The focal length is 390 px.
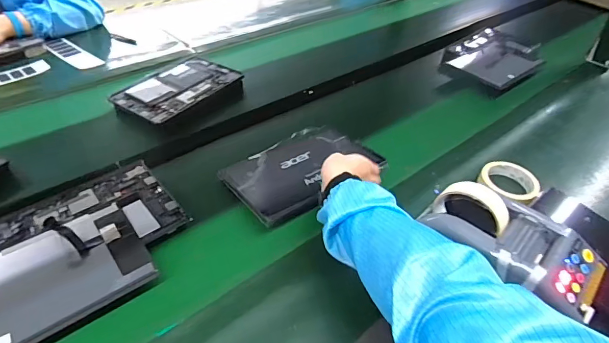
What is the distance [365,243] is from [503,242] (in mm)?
163

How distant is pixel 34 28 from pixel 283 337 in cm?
103.6

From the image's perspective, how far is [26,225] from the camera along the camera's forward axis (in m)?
0.562

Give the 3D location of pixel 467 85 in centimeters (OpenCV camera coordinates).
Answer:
(41.0, -21.6, 98.0)

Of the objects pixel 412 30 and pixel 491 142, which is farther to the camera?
pixel 412 30

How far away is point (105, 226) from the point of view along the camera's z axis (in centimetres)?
55.8

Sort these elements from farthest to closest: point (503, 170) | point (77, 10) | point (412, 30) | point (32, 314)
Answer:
point (412, 30)
point (77, 10)
point (503, 170)
point (32, 314)

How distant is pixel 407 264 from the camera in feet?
1.209

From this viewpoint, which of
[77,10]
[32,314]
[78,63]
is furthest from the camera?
[77,10]

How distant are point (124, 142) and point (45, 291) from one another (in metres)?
0.413

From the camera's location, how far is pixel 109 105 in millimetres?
822

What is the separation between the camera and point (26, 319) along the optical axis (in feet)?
1.512

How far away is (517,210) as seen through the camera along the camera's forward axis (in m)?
0.486

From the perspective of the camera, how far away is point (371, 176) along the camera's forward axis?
0.632 meters

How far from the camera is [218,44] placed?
106.7cm

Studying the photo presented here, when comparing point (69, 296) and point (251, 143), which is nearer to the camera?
point (69, 296)

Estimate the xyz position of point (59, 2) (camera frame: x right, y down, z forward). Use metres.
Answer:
(-0.661, -0.456, 1.057)

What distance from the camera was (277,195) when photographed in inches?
24.78

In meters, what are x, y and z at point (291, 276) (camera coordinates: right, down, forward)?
(-0.017, 0.141, 0.524)

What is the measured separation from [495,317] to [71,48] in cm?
116.3

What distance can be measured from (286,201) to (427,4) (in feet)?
3.898

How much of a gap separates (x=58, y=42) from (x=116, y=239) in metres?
0.792

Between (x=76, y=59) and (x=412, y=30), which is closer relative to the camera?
(x=76, y=59)
